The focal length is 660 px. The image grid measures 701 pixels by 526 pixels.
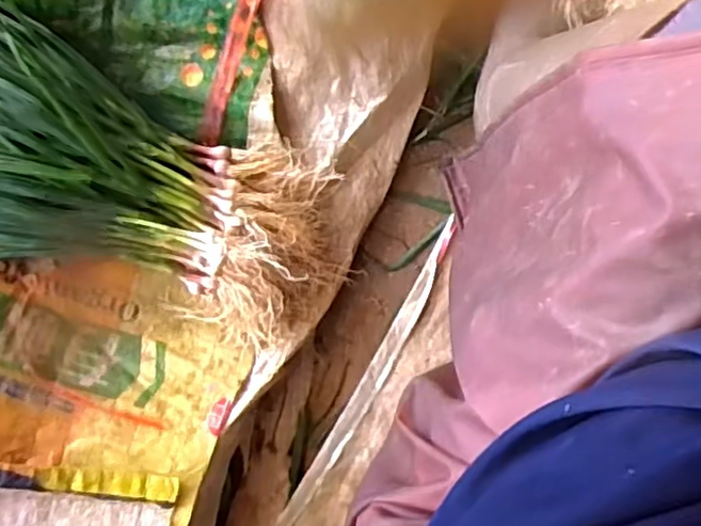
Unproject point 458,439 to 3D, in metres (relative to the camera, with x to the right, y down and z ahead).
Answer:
(0.063, 0.101, 0.389)

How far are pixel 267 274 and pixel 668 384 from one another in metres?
0.458

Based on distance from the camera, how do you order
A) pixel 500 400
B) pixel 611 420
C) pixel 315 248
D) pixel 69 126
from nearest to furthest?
pixel 611 420 → pixel 500 400 → pixel 69 126 → pixel 315 248

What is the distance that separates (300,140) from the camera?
2.334 ft

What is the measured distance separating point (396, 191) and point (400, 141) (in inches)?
2.34

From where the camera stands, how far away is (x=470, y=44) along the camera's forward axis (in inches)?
27.80

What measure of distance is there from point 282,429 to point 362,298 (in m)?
0.171

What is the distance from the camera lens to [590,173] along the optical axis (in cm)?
34.8

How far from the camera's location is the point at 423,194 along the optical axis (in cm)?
74.3

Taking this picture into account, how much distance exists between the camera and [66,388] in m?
0.708

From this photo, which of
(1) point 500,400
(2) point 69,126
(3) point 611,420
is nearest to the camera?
(3) point 611,420

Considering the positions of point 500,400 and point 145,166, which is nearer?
point 500,400

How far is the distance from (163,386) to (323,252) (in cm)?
21.6

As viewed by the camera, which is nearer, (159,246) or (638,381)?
(638,381)

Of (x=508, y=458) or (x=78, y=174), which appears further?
(x=78, y=174)

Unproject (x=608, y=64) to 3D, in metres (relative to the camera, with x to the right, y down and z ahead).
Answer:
(0.135, -0.103, 0.329)

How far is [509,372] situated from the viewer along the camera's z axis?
1.202 ft

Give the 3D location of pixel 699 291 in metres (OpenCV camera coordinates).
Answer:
(0.161, 0.013, 0.295)

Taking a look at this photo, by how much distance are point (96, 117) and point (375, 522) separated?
1.527 ft

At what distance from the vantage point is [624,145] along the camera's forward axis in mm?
313

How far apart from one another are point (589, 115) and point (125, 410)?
22.12 inches

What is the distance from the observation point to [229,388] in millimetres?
722

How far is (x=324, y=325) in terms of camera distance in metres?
0.753
